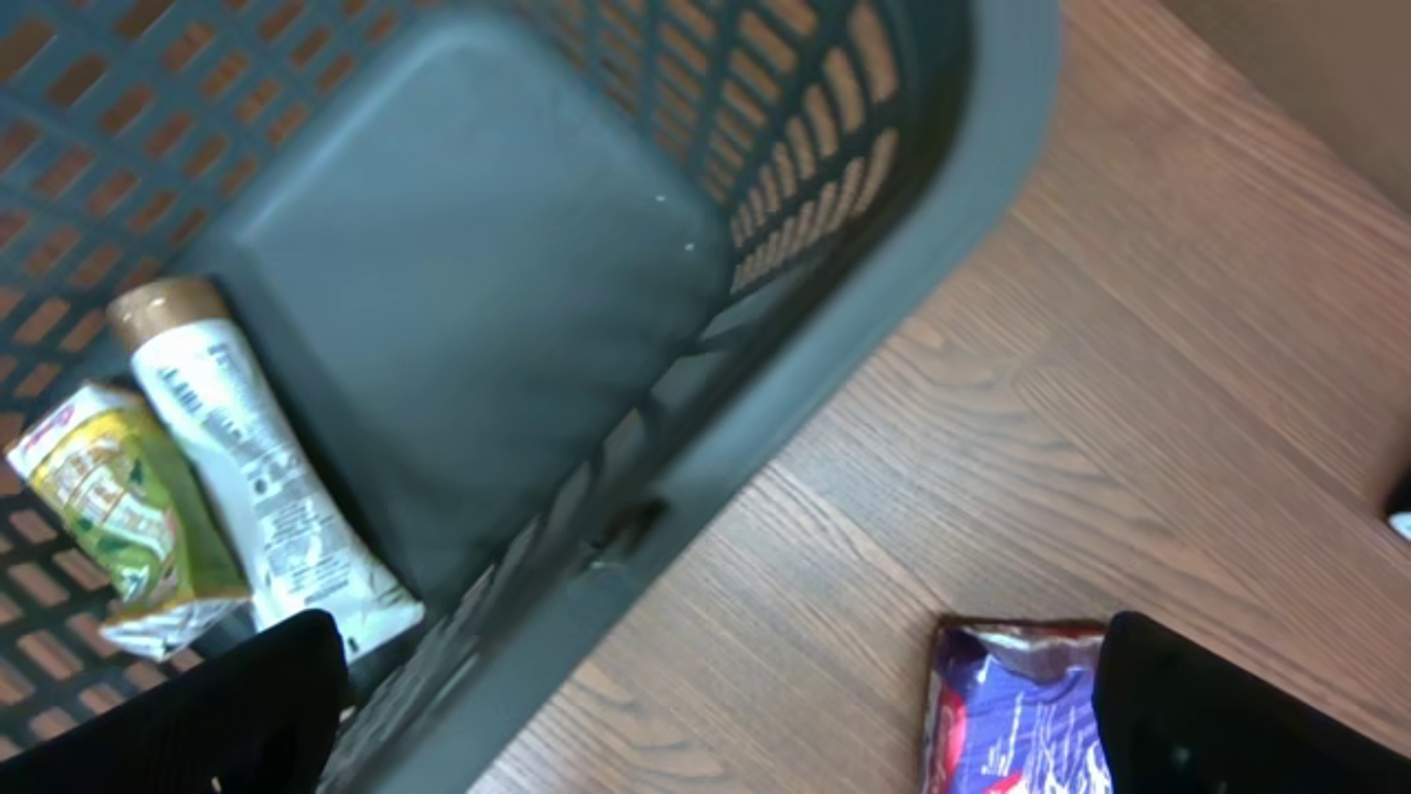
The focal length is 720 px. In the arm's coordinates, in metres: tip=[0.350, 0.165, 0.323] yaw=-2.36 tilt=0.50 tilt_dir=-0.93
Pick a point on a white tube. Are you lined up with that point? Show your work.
White tube: at (305, 559)
Spot straight below the gripper: (683, 574)
Error right in the picture ≈ -0.173 m
Error up in the picture ≈ -0.037 m (measured in the arm's xy plane; from this camera angle, the point appears above the landing spot)
Picture right, in the arm's axes = (cos(yaw), sin(yaw)) = (cos(-2.36), sin(-2.36)) = (-0.710, -0.704)
Picture up, in the arm's axes = (-sin(yaw), cos(yaw)) = (0.704, -0.710)
Move = error right × picture right + error up × picture up = -0.173 × (-0.710, -0.704) + (-0.037) × (0.704, -0.710) = (0.097, 0.148) m
Target = tip + move = (0.350, 0.165) + (0.097, 0.148) = (0.447, 0.313) m
Length of the move = √(0.097² + 0.148²) = 0.177 m
Lined up (within 0.02 m)? 0.177 ≥ 0.02, so no
